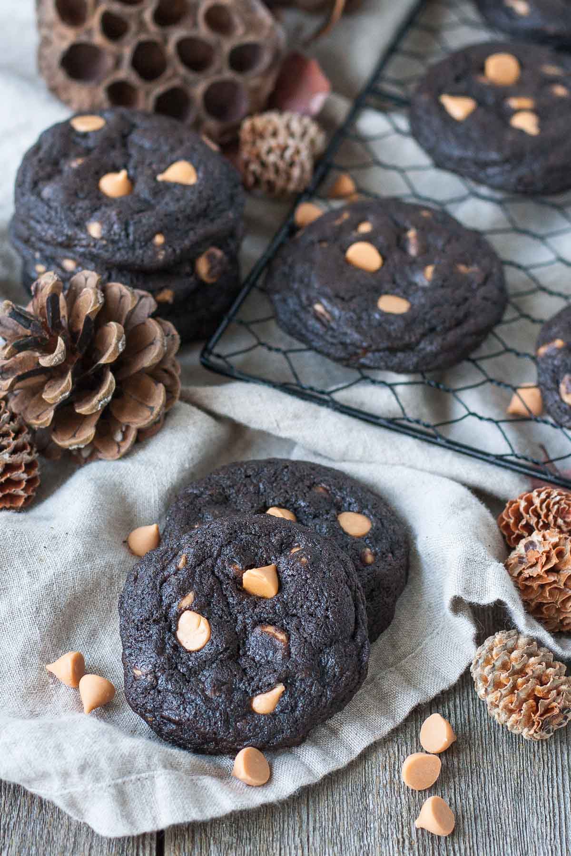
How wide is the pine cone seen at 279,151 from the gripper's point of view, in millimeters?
34 mm.

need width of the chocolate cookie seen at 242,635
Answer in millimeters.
73 mm.

